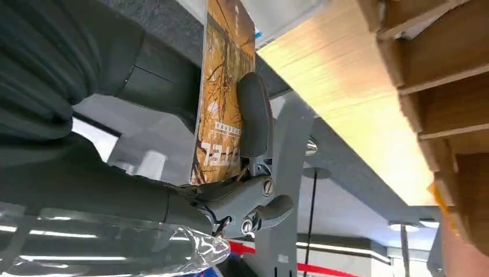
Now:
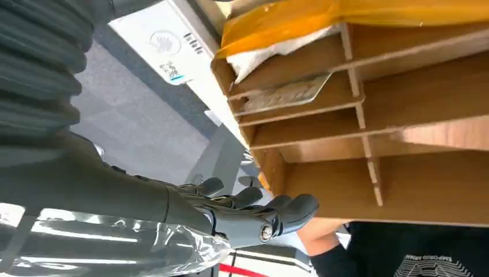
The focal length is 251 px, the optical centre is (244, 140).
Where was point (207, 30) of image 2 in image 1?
out of view
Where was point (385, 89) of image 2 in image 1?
out of view
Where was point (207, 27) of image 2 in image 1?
out of view
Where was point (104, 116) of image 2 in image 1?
[163, 123]
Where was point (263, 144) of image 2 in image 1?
[456, 125]
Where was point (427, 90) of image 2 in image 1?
out of view
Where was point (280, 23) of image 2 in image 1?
out of view
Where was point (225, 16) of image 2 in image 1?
out of view
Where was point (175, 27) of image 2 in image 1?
out of view
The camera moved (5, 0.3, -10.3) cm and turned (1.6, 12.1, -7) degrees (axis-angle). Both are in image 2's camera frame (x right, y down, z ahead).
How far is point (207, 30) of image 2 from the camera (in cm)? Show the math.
Same point in image 1: out of view, so can't triangulate
Depth ~ 23.2 cm
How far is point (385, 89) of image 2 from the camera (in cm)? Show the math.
Same point in image 1: out of view, so can't triangulate
Depth ~ 18.9 cm
